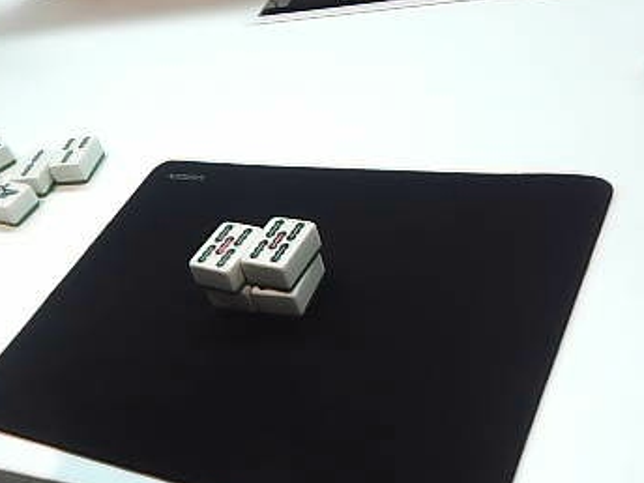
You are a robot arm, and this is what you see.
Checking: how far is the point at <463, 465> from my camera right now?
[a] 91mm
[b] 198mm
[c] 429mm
c
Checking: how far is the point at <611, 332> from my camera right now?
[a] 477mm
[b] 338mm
a
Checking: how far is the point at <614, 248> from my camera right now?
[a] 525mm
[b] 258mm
a
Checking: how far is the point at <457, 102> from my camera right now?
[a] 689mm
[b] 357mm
a
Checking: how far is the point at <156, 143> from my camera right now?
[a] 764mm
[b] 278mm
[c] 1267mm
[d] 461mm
a
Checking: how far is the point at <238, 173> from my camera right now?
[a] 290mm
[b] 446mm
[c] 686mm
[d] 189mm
c
